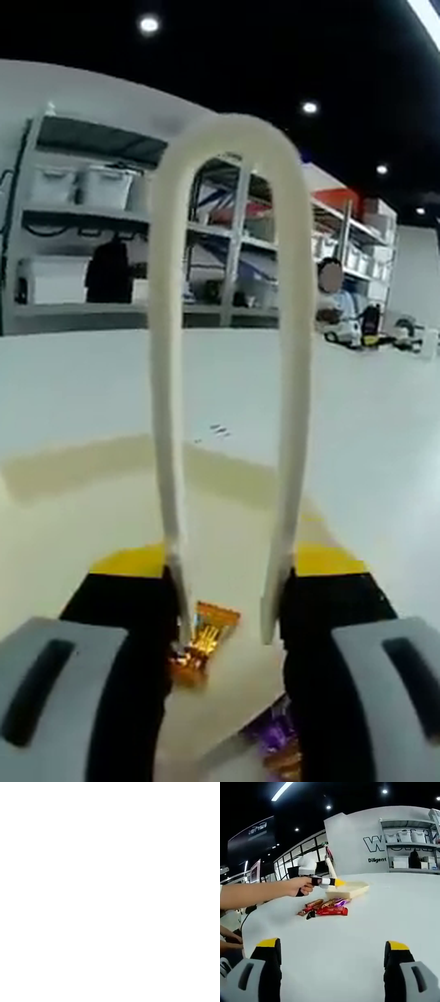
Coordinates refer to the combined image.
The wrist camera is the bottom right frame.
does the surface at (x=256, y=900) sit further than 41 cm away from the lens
no

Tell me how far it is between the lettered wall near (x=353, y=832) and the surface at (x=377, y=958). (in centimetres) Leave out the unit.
293.5

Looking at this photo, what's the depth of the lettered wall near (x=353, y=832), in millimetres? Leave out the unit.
2339

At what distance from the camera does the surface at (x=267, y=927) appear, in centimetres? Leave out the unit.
25.7

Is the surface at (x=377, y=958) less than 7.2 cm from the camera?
no

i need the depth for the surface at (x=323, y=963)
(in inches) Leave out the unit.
4.8

